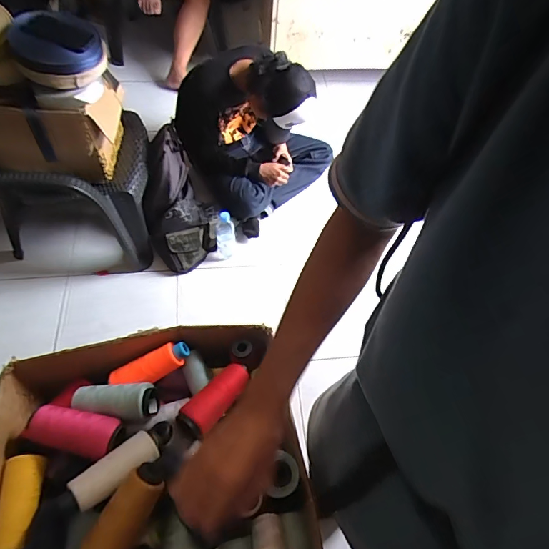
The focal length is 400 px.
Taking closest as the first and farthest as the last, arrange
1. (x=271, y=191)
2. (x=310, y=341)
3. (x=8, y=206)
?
(x=310, y=341)
(x=8, y=206)
(x=271, y=191)

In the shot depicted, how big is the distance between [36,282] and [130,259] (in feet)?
1.048

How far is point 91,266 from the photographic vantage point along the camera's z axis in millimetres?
1476

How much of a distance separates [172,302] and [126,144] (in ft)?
1.894

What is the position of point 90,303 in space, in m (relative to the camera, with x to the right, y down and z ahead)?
(-0.633, 0.100, 1.387)

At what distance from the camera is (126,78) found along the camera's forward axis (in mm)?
2012

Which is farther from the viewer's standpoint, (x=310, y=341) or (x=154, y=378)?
(x=154, y=378)

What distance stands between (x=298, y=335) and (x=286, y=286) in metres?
1.247

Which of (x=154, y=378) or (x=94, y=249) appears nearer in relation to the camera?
(x=154, y=378)

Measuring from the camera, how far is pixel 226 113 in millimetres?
1527

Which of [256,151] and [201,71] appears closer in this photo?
[201,71]

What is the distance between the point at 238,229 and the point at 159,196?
335 mm

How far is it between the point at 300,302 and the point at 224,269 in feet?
3.793

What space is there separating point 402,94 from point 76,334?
54.52 inches

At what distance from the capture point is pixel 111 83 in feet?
3.944

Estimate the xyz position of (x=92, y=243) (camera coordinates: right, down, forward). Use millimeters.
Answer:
(-651, -111, 1442)

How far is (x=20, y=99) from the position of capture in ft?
3.337

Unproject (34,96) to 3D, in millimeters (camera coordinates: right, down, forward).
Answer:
(-601, -447, 1010)

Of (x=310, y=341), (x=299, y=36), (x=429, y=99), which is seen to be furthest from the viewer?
(x=299, y=36)

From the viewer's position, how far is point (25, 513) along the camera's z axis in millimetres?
457

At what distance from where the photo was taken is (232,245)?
1.521 metres

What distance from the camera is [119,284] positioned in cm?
143.3

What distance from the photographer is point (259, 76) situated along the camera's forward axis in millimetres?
1296
